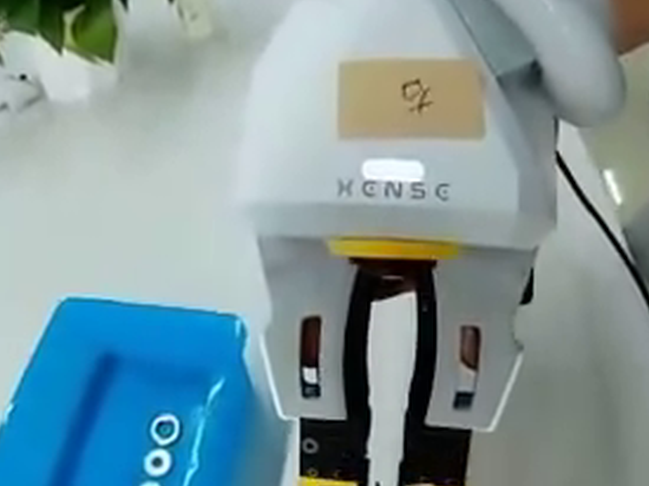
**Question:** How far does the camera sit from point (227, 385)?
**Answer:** 0.235 metres

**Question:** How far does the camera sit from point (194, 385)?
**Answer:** 0.279 metres

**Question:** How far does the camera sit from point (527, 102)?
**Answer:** 0.095 metres

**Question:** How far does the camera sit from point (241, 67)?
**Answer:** 0.612 metres

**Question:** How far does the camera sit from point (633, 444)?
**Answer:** 0.224 metres

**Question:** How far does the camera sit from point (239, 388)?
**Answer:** 0.246 metres

